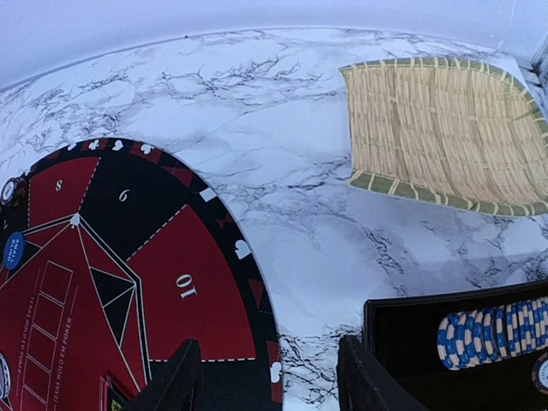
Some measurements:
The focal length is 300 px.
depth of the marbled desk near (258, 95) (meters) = 0.29
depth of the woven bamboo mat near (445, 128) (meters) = 0.23
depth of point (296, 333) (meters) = 0.20
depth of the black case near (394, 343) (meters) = 0.15
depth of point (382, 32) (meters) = 0.31
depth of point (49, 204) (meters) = 0.28
